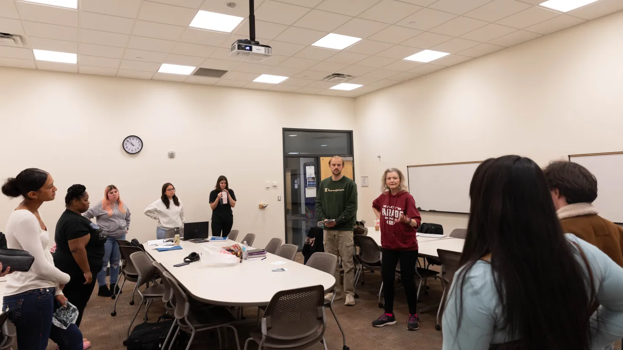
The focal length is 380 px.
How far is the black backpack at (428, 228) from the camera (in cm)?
578.1
